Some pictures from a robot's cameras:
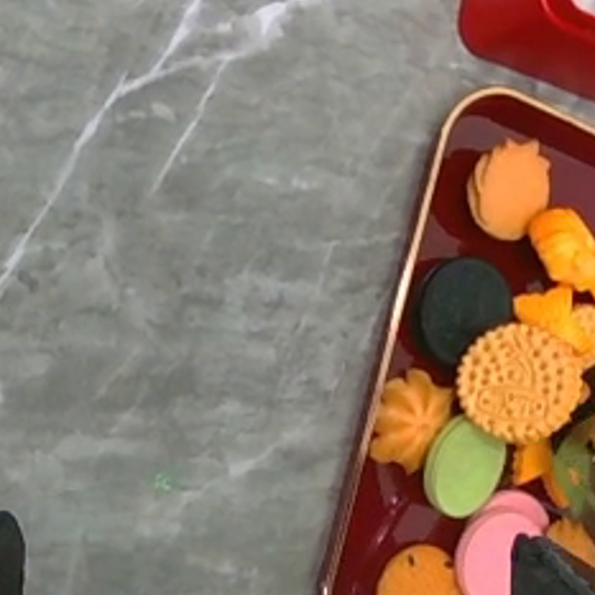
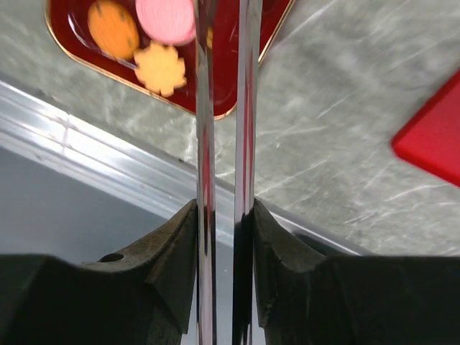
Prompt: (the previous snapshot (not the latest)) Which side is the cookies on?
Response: right

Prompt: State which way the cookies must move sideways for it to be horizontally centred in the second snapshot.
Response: right

